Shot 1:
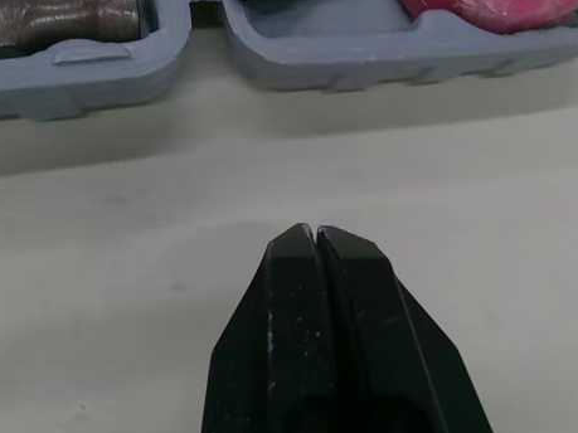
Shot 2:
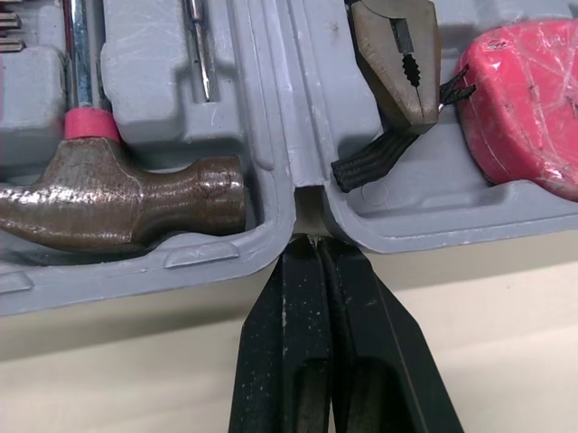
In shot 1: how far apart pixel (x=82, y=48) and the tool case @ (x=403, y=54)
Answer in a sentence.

The vector from pixel (x=82, y=48) to the tool case @ (x=403, y=54) has a length of 0.075 m.

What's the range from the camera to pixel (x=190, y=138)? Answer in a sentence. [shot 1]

Pixel (x=190, y=138) sits 0.123 m from the camera.

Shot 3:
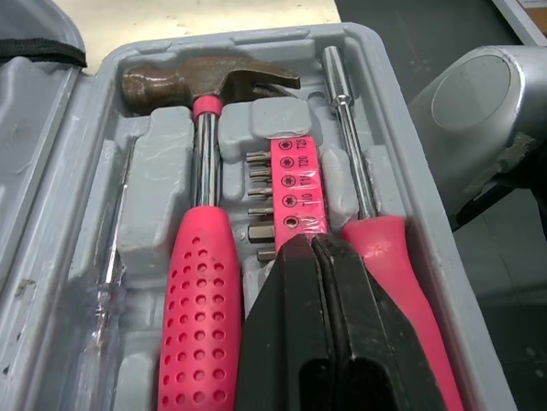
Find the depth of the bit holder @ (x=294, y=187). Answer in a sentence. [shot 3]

In camera coordinates, the bit holder @ (x=294, y=187) has a depth of 0.115 m.

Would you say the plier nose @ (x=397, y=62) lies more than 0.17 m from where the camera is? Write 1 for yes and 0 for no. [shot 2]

0

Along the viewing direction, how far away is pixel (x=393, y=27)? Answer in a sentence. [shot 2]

The range from the camera to pixel (x=393, y=27) is 0.103 m.

